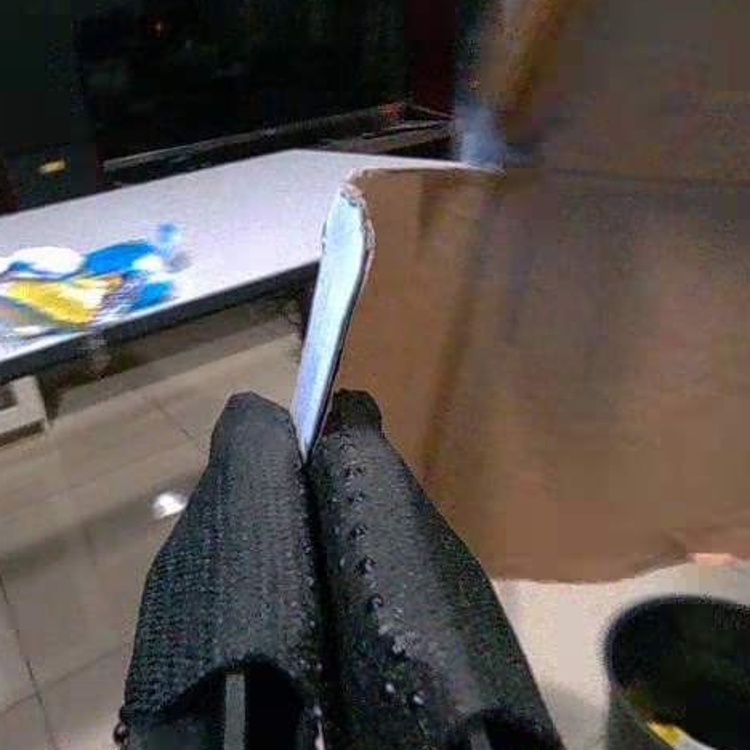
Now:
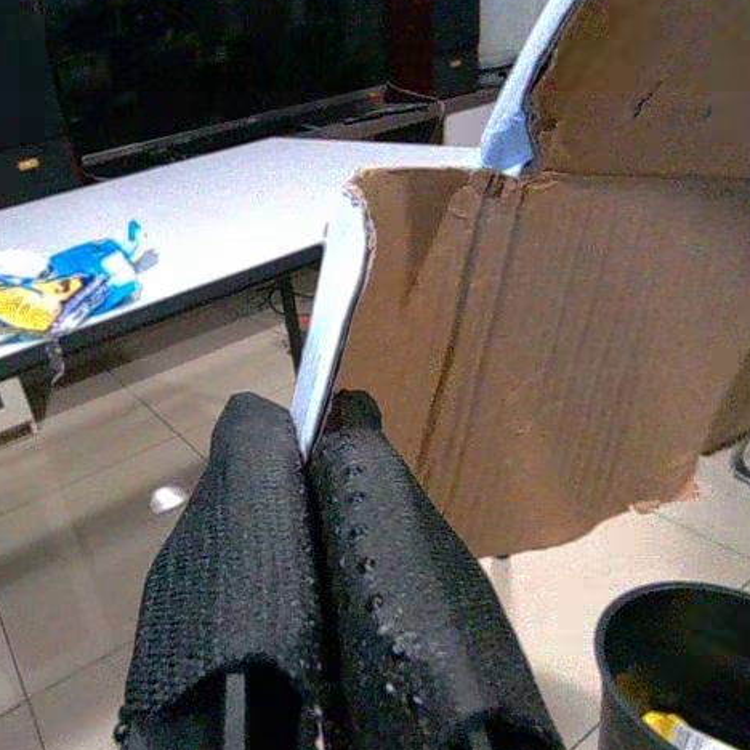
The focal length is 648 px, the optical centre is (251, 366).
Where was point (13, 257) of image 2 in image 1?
[52, 253]
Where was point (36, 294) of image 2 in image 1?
[77, 288]
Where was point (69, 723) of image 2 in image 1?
[76, 717]
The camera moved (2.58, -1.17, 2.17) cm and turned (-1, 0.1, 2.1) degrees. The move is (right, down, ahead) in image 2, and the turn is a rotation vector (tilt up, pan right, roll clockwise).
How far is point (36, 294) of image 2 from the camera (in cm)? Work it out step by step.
Match in image 1: (77, 288)
Lens distortion: small
Corrected for the turn = (77, 288) rotated by (1, -0.1, -2.1) degrees = (72, 283)
Shift in x = 72 - 36 = 36 px
Pixels from centre = 72 - 251 = -179 px
Depth = (focal length × move right - pixels from centre × move ahead) / shift = (648 × 2.58 - (-179) × 2.17) / 36 = (1671.84 - (-388.43)) / 36 = 2060.27 / 36 = 57.2 cm
